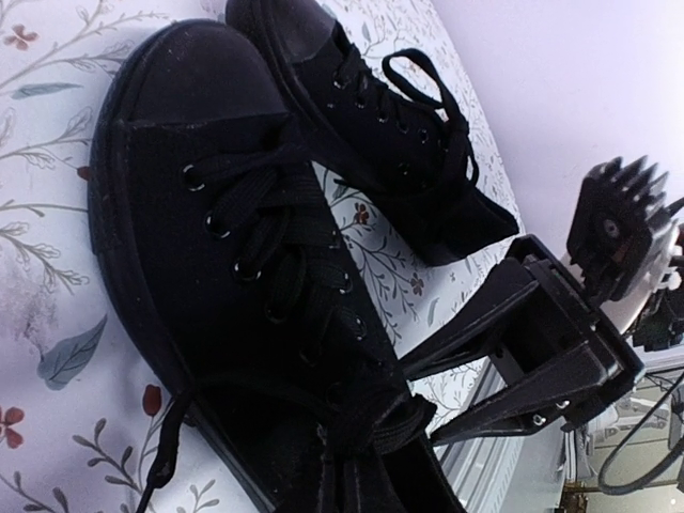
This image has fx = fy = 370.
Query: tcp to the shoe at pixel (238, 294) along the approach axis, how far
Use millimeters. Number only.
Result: 30
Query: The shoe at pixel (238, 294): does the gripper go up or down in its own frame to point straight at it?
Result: up
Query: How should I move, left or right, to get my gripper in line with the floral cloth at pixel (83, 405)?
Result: left
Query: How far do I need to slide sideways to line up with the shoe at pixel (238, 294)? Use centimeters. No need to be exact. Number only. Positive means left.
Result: 3
